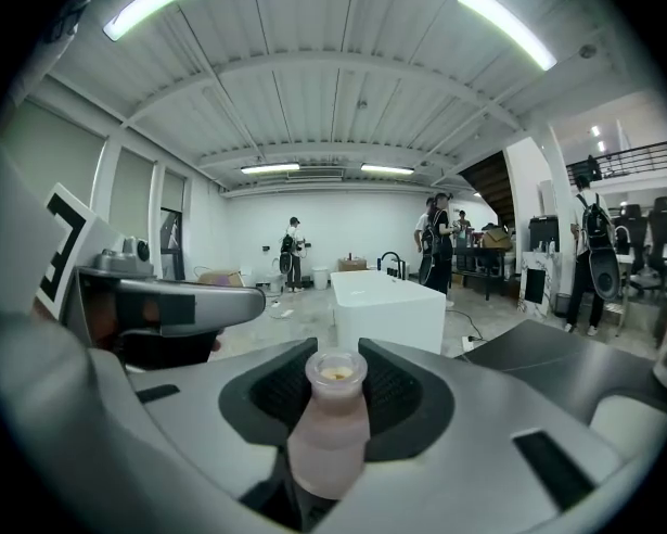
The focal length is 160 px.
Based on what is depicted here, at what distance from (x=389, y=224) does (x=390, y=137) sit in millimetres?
2553

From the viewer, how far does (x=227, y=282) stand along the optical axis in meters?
2.12

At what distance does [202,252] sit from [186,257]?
0.58 meters

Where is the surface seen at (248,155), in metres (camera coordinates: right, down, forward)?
(-1.694, -2.180, 2.661)

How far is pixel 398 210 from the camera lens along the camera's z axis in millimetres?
4629

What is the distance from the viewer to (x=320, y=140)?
104.95 inches

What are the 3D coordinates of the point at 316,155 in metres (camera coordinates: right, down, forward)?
(-0.366, -2.252, 2.926)

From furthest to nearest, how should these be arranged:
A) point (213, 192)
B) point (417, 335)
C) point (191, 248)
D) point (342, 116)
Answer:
point (213, 192) > point (191, 248) > point (342, 116) > point (417, 335)

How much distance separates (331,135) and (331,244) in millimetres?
2829

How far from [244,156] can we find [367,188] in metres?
3.19

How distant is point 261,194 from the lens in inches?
175.18

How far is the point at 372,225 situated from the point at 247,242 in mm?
3777

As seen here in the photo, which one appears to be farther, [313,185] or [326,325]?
[313,185]

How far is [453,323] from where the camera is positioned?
1.70 m

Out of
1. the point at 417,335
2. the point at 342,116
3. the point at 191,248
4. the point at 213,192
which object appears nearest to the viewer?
the point at 417,335

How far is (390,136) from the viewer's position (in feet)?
8.09

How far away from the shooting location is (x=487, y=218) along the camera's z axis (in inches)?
172.27

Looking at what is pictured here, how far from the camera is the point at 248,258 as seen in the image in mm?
4670

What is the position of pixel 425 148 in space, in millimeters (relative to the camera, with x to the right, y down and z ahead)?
(1954, -2525, 2717)

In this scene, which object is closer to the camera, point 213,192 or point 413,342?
point 413,342

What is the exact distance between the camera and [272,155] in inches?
108.04

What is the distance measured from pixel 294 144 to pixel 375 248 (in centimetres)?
342.3

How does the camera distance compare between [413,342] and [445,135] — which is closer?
[413,342]
